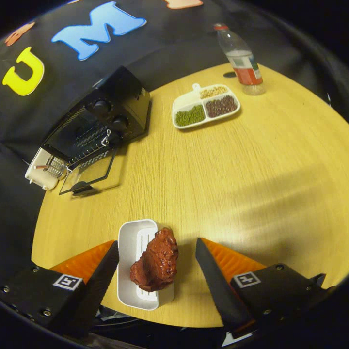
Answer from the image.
The spot at (223,219) is more remote from the camera than the meat @ (155,260) by 5.9 cm.
The spot at (149,121) is more remote from the camera than the spot at (270,101) by 17.9 cm.
The camera's distance to the spot at (83,212) comes out to 35.5 cm.
Between the spot at (251,241) and the spot at (74,76), the nearer to the camera turns out to be the spot at (251,241).
distance from the spot at (251,241) to the meat @ (155,260) is roughly 11.5 cm
In camera coordinates, the spot at (77,184) has a depth of 36.3 cm.
